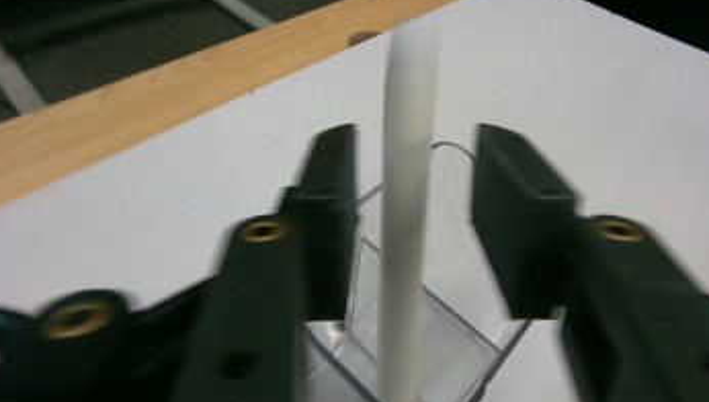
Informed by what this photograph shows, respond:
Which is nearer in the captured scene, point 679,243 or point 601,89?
point 679,243

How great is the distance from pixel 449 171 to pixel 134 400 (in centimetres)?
26.3

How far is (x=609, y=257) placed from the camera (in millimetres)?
67

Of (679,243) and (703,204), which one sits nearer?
(679,243)

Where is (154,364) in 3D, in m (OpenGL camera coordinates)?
(-0.029, -0.024, -0.067)

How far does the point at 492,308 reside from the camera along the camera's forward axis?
0.767ft

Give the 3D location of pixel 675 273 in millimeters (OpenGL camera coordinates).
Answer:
(48, -11, -63)

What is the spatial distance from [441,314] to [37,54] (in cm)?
169.2

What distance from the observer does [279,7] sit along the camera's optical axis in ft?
5.737

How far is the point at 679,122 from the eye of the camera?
0.354 metres

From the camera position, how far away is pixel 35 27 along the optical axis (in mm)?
1552

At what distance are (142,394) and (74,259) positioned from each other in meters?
0.208

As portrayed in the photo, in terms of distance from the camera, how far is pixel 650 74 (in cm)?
39.9

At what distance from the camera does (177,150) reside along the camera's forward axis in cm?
29.8

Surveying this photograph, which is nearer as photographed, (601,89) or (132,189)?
(132,189)

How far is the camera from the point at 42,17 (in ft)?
5.232

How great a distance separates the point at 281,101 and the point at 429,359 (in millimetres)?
223
